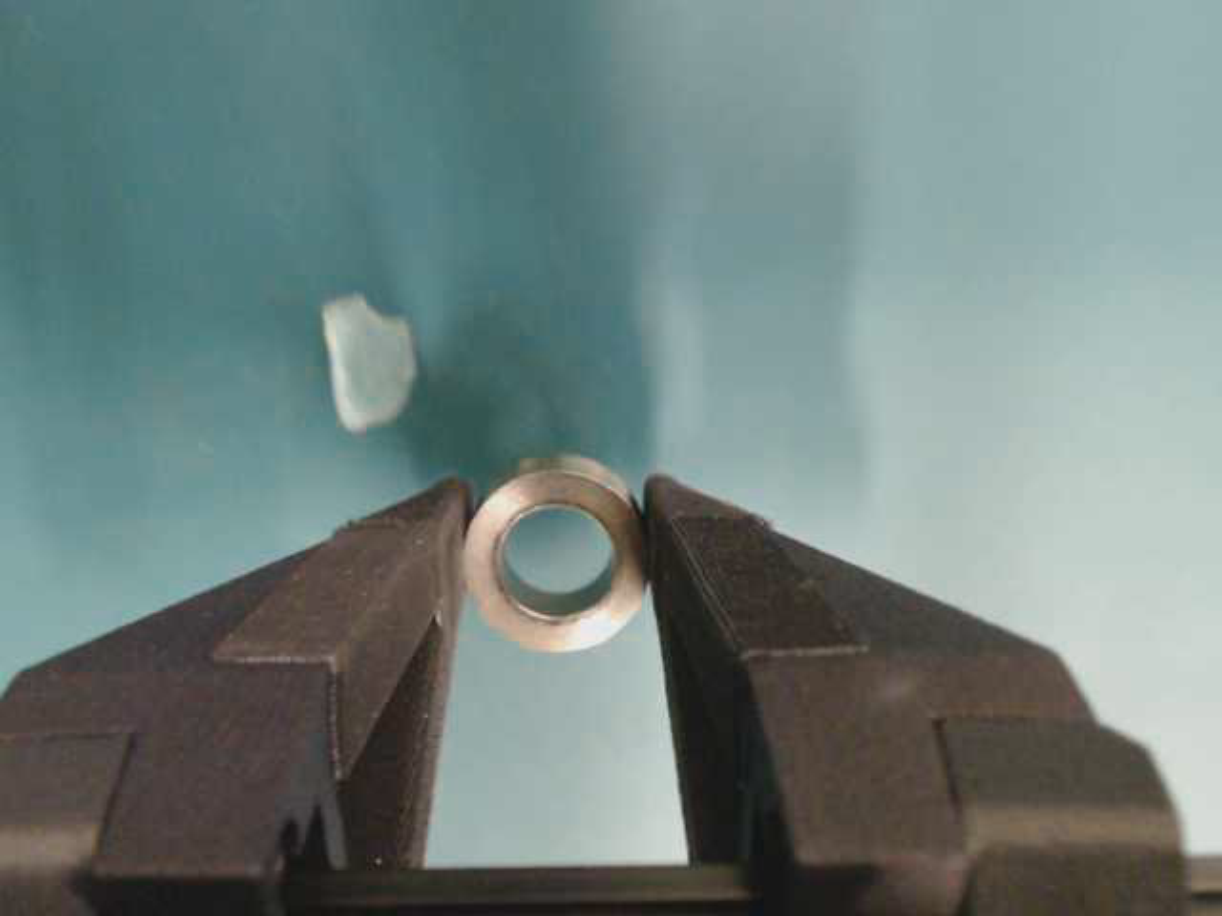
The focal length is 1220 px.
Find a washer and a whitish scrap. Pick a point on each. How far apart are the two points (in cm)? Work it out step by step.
Washer: at (560, 630), depth ≈ 16.3 cm
Whitish scrap: at (367, 359), depth ≈ 17.5 cm
Offset in the image plane ≈ 4.7 cm
Depth offset = 17.5 − 16.3 = 1.2 cm
Total distance = √(offset in the image plane² + depth offset²) = √(4.7² + 1.2²) = 4.9 cm
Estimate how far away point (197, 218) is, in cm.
17.0
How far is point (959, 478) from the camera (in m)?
0.18
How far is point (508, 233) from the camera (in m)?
0.17
